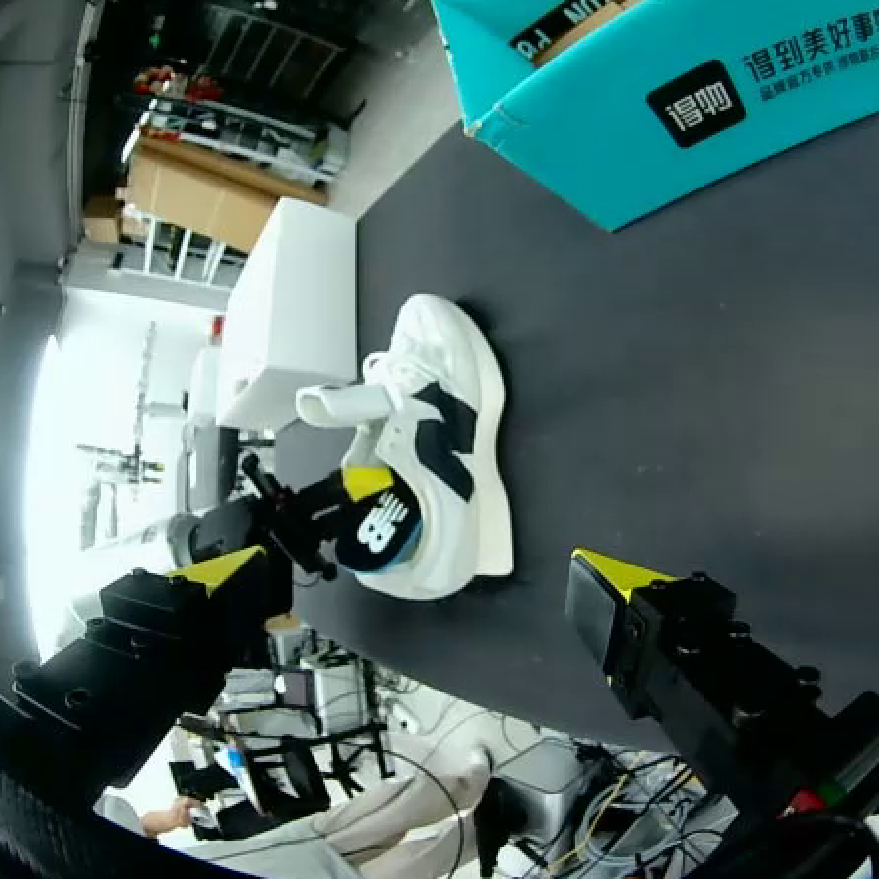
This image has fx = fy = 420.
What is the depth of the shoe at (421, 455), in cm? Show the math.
Physical span ≈ 21.2 cm
Edge pixels: (383, 351), (468, 580)
Span in the image = sqrt((468 - 383)^2 + (580 - 351)^2) = 244 px
Distance = focal length * physical span / span in the image = 420 * 21.2 / 244 = 36.5 cm
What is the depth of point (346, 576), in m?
0.578
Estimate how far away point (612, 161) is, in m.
0.218
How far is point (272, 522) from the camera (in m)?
0.325
